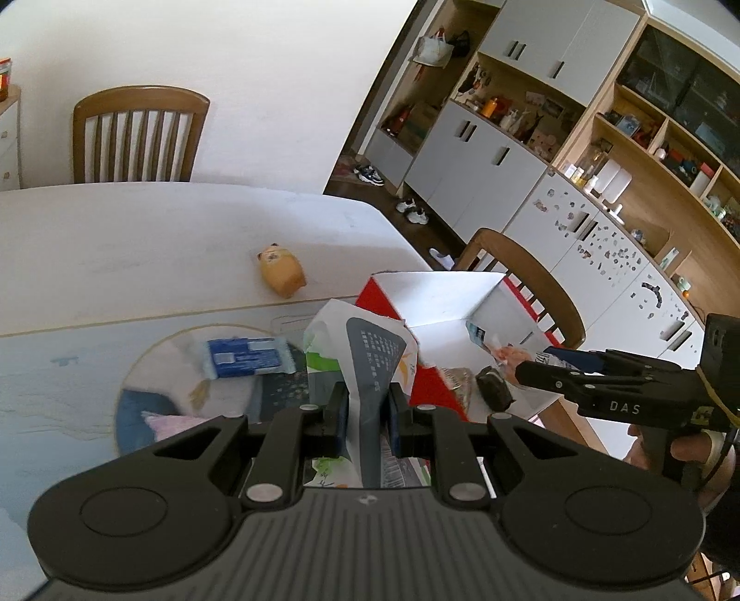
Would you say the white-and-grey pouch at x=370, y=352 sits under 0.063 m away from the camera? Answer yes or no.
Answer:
No.
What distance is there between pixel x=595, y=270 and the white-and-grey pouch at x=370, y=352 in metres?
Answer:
1.97 m.
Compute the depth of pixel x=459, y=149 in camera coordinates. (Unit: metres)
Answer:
2.26 m.
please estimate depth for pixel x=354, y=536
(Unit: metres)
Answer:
0.05 m.
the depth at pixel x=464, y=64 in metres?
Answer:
2.31 m.
